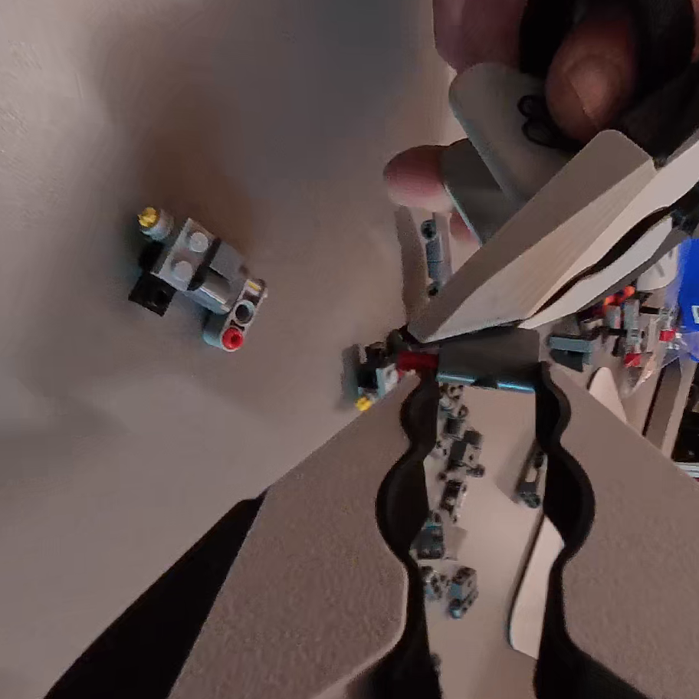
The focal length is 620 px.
**distance the surface at (95, 671) and the surface at (408, 520)
[centimetres]**
4.8 cm

**In this picture, how far from the camera is the surface at (408, 520)? [centimetres]**
About 10.1 cm.

**What's the length of the vector from the surface at (406, 93) to the surface at (266, 444)? [centimetres]**
roughly 13.9 cm

**The surface at (269, 428) is how far from the surface at (80, 533)? [centimetres]**
About 6.2 cm.

**What depth would a depth sensor at the camera report for the surface at (269, 428)? [centimetres]**
Maybe 21.0 cm.

**From where this photo was taken, how far away is the surface at (406, 93)? [centimetres]**
Looks like 24.5 cm.

**Tell me whether the surface at (95, 671) is closer to the camera than the surface at (486, 522). Yes or no?**
yes

**The surface at (80, 533) and the surface at (266, 444): which one is nearer to the camera?**
It's the surface at (80, 533).

